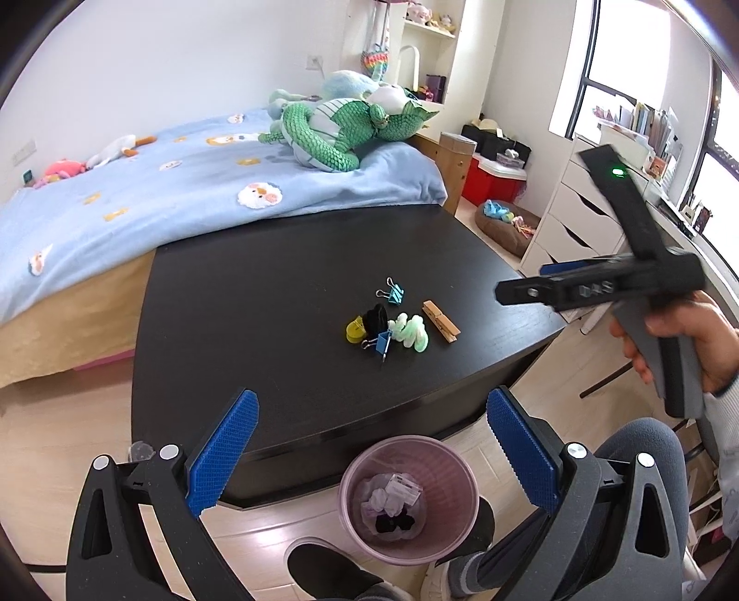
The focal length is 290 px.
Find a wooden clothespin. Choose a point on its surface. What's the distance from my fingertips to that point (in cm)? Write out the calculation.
Where the fingertips would meet: at (372, 387), depth ≈ 13.1 cm
Wooden clothespin: at (442, 322), depth ≈ 33.0 cm
Ahead = object depth - fingertip depth = 33.0 - 13.1 = 19.9 cm
Right of the fingertips ≈ 8.3 cm
Down from the fingertips ≈ -2.4 cm
Distance = sqrt(ahead^2 + right^2 + down^2) = sqrt(19.9^2 + 8.3^2 + (-2.4)^2) = 21.7 cm
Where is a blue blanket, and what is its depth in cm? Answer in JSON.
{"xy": [206, 176], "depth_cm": 55.1}
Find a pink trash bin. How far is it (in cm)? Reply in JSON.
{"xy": [445, 476], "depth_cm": 42.7}
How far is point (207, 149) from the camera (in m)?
0.740
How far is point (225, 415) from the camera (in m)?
0.085
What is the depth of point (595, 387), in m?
0.690
